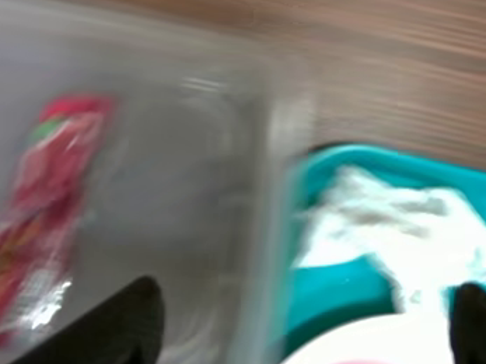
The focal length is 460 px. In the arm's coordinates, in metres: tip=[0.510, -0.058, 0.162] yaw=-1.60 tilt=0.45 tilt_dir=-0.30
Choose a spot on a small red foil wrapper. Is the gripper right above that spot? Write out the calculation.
Small red foil wrapper: pixel (14, 235)
Where the gripper would land: (269, 193)
Gap right in the image ≈ -0.135 m
Gap up in the image ≈ -0.023 m
Image right, in the arm's axes = (cos(yaw), sin(yaw)) = (cos(-1.60), sin(-1.60)) = (-0.029, -1.000)
Image up, in the arm's axes = (-sin(yaw), cos(yaw)) = (1.000, -0.029)
Move = gap right * image right + gap up * image up = -0.135 * (-0.029, -1.000) + (-0.023) * (1.000, -0.029) = (-0.019, 0.136) m
Goal = tip + move = (0.510, -0.058) + (-0.019, 0.136) = (0.491, 0.078) m
Distance to move = sqrt((-0.019)^2 + 0.136^2) = 0.137 m
Lined up (within 0.02 m)? 0.137 >= 0.02, so no
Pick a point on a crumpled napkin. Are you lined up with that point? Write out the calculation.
Crumpled napkin: pixel (405, 230)
Where the gripper would land: (269, 193)
Gap right in the image ≈ 0.075 m
Gap up in the image ≈ -0.019 m
Image right, in the arm's axes = (cos(yaw), sin(yaw)) = (cos(-1.60), sin(-1.60)) = (-0.029, -1.000)
Image up, in the arm's axes = (-sin(yaw), cos(yaw)) = (1.000, -0.029)
Move = gap right * image right + gap up * image up = 0.075 * (-0.029, -1.000) + (-0.019) * (1.000, -0.029) = (-0.021, -0.074) m
Goal = tip + move = (0.510, -0.058) + (-0.021, -0.074) = (0.489, -0.132) m
Distance to move = sqrt((-0.021)^2 + (-0.074)^2) = 0.077 m
Lined up (within 0.02 m)? 0.077 >= 0.02, so no
